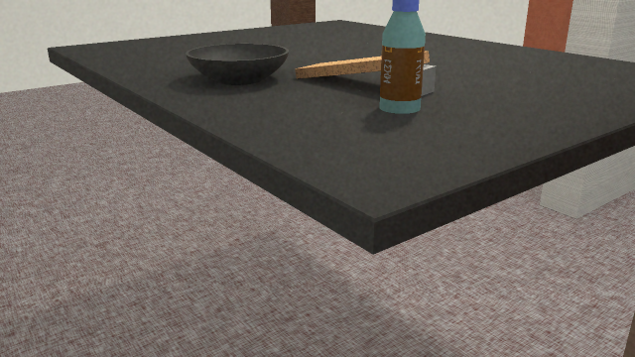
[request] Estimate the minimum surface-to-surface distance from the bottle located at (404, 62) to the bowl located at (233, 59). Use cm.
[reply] Approx. 17.0 centimetres.
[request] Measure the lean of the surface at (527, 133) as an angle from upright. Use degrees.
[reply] Approx. 90 deg.
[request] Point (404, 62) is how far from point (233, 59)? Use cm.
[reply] Approx. 33.5 centimetres.
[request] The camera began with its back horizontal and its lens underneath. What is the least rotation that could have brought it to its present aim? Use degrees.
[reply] Approx. 68 deg.
